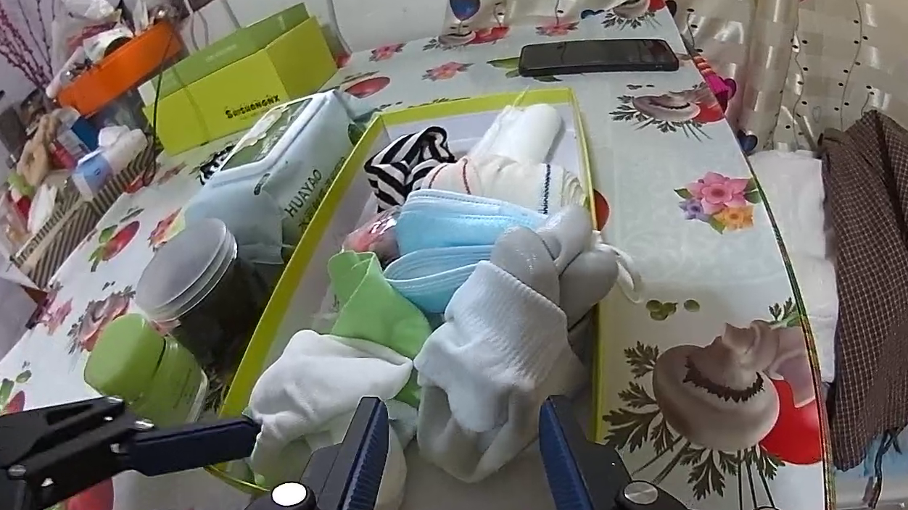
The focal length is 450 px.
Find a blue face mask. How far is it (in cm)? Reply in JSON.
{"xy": [434, 219], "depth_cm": 19.6}
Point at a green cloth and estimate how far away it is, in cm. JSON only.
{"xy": [374, 314], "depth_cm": 17.9}
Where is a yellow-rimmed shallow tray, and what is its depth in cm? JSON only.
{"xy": [511, 503], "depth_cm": 15.1}
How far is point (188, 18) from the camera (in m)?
0.604
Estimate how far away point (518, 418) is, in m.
0.137
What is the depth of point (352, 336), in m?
0.177
